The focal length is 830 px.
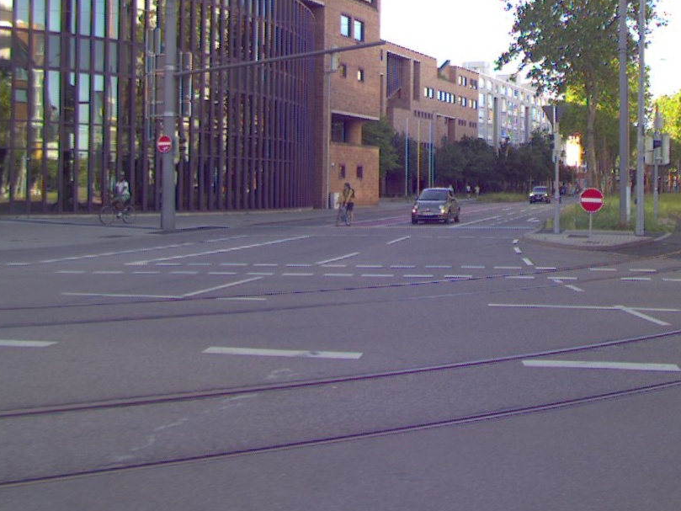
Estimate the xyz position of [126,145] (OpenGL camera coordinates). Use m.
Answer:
(-9.29, 4.71, -37.15)

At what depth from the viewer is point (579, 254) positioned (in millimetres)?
15992

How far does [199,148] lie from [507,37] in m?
18.3

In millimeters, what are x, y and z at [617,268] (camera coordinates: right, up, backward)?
(4486, -221, -13120)

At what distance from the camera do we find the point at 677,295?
10.1 meters

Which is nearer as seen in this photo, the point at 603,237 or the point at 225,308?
the point at 225,308

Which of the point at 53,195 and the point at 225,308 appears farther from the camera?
the point at 53,195

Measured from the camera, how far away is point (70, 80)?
1658 inches

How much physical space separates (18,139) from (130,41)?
6.17 metres

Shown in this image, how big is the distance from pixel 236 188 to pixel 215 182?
4.72 feet

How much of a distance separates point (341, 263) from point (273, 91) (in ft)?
105

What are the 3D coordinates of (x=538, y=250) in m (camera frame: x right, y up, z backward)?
(4.07, 0.10, -16.75)

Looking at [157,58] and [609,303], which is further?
[157,58]

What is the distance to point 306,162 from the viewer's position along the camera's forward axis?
51188mm

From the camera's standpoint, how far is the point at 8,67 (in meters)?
34.2

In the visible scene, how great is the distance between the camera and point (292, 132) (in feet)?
155

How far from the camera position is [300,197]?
162 ft

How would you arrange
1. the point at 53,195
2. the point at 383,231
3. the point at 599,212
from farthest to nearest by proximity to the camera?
1. the point at 53,195
2. the point at 599,212
3. the point at 383,231

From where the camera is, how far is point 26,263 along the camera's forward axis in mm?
13893

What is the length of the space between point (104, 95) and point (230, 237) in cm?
1793

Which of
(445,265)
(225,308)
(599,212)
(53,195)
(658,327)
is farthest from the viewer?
(53,195)

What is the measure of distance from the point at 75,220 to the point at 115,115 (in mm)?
8734

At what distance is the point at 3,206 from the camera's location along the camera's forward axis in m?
34.7
